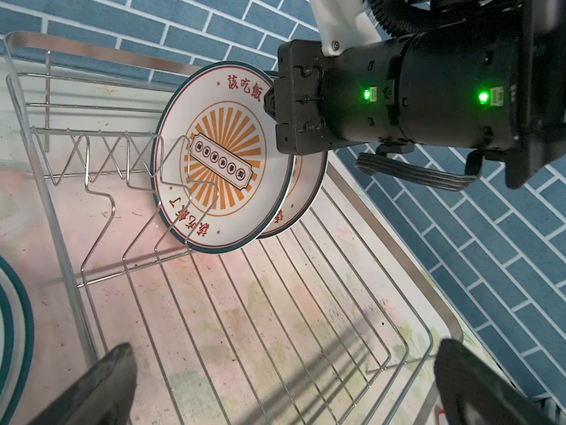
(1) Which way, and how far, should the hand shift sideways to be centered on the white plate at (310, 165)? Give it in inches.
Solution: 1.2 in to the right
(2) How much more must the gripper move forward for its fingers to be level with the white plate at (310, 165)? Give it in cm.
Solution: 22.7 cm
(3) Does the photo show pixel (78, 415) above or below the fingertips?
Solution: below
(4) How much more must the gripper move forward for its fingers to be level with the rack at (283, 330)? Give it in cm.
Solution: 17.1 cm
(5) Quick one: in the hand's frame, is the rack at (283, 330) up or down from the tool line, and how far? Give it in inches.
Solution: 8.1 in down
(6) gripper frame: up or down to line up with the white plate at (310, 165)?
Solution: down
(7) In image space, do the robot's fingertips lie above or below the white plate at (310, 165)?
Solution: below
